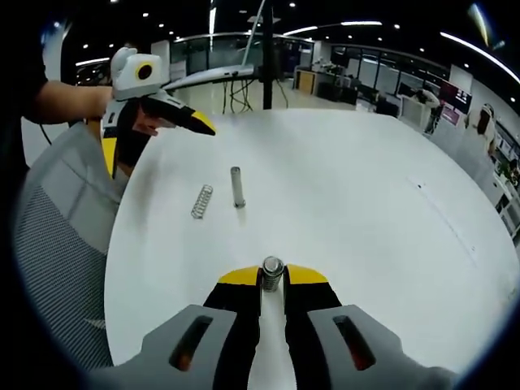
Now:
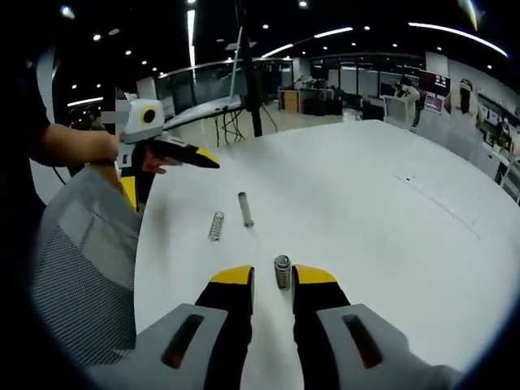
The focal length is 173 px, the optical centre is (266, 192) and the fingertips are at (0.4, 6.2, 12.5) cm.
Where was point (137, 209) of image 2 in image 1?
[113, 175]
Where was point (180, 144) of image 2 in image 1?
[176, 104]
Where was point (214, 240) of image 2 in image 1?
[197, 218]
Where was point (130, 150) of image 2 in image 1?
[119, 108]
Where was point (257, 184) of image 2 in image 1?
[255, 159]
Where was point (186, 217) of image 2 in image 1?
[172, 187]
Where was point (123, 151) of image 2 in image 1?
[111, 109]
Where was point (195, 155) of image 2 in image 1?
[190, 118]
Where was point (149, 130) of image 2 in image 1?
[142, 87]
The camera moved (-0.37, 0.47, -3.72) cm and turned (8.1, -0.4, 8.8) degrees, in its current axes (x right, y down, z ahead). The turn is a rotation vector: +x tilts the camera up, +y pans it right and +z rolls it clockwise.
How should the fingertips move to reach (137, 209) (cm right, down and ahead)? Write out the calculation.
Same point in image 1: (113, 175)
Lens distortion: too large to triangulate
Depth by eye ≈ 17.6 cm
Right of the camera ≈ -16.5 cm
Down from the camera ≈ 2.2 cm
Offset = (right, down, depth) − fingertips = (-16.5, 2.2, 17.6) − (0.4, 6.2, 12.5) = (-16.9, -4.0, 5.1) cm
Would the fingertips close on that exact spot? no
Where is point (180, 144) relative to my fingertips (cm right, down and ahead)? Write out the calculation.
Same point in image 1: (176, 104)
Lens distortion: too large to triangulate
Depth by eye ≈ 26.3 cm
Right of the camera ≈ -14.7 cm
Down from the camera ≈ -8.2 cm
Offset = (right, down, depth) − fingertips = (-14.7, -8.2, 26.3) − (0.4, 6.2, 12.5) = (-15.1, -14.4, 13.8) cm
Would the fingertips close on that exact spot? no
